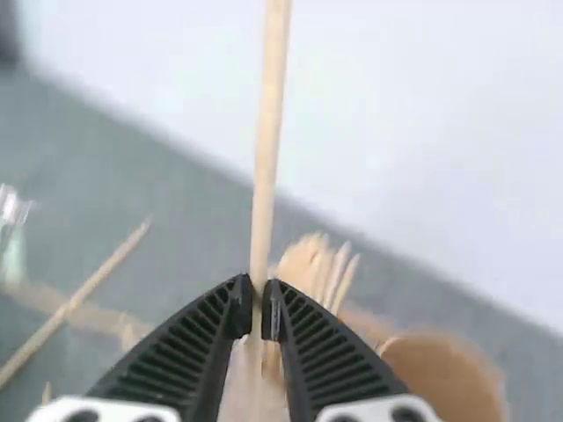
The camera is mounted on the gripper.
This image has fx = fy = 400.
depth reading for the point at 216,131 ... 53.0 centimetres.
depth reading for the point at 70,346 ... 34.6 centimetres.
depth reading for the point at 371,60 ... 40.4 centimetres.
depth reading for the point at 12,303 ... 35.4 centimetres.
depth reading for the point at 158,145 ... 52.9 centimetres.
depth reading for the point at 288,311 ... 10.8 centimetres.
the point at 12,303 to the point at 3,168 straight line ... 16.9 centimetres.
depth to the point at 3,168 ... 43.7 centimetres.
